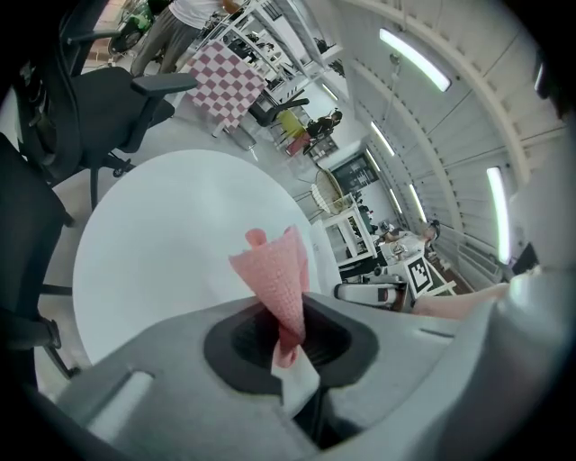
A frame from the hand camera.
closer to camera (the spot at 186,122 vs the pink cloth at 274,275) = the pink cloth at 274,275
